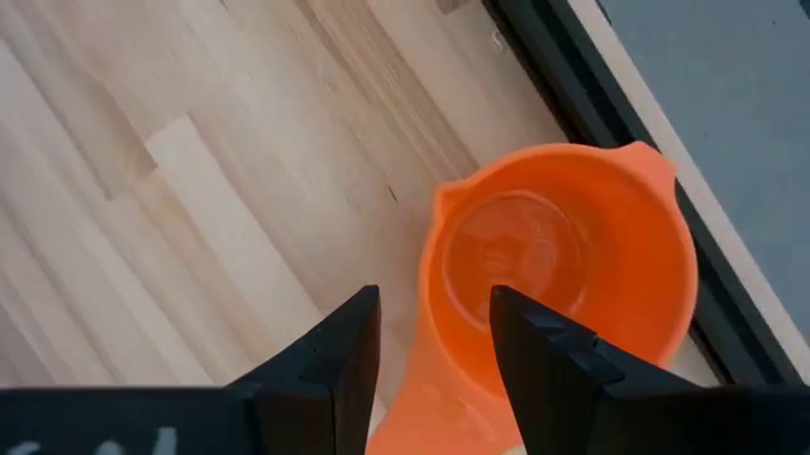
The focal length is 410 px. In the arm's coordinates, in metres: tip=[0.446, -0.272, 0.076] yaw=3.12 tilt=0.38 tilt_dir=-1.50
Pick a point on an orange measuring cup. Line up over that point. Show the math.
Orange measuring cup: at (561, 225)
Where the gripper would land: (438, 292)
Error right in the picture ≈ 0.055 m
Error up in the picture ≈ 0.022 m
Picture right, in the arm's axes = (cos(yaw), sin(yaw)) = (cos(3.12), sin(3.12)) = (-1.000, 0.022)
Picture up, in the arm's axes = (-sin(yaw), cos(yaw)) = (-0.022, -1.000)
Move = error right × picture right + error up × picture up = 0.055 × (-1.000, 0.022) + 0.022 × (-0.022, -1.000) = (-0.055, -0.021) m
New position = tip + move = (0.446, -0.272) + (-0.055, -0.021) = (0.391, -0.293) m
Length of the move = √((-0.055)² + (-0.021)²) = 0.059 m
Lined up before the move (within 0.02 m)? 0.059 ≥ 0.02, so no
